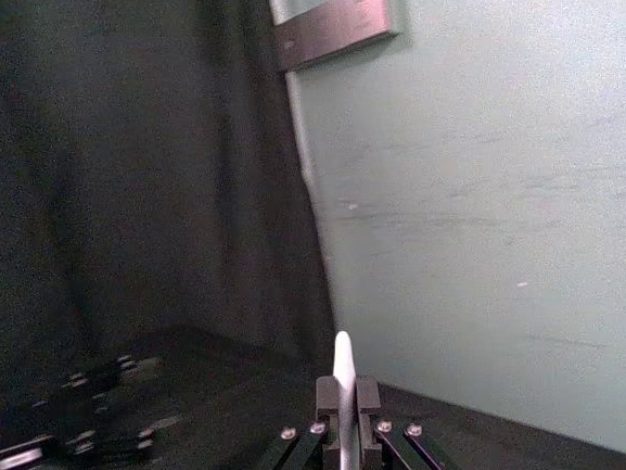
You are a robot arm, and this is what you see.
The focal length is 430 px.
1. What's the as-the-crow-flies distance from the surface at 266,172 to the surface at 76,307?
0.440 m
2. Say which is more distant from the camera: the surface at 226,86 or the surface at 26,314.
The surface at 226,86
3. More than 1.8 m between the camera and the surface at 266,172?
No
4. Taking 0.3 m as the threshold, is the surface at 476,381 beyond it from the camera?
Yes
5. Which one is closer to the lens, the surface at 76,307 or the surface at 288,185, in this image?
The surface at 76,307
6. The surface at 241,192 — depth?
0.894 m
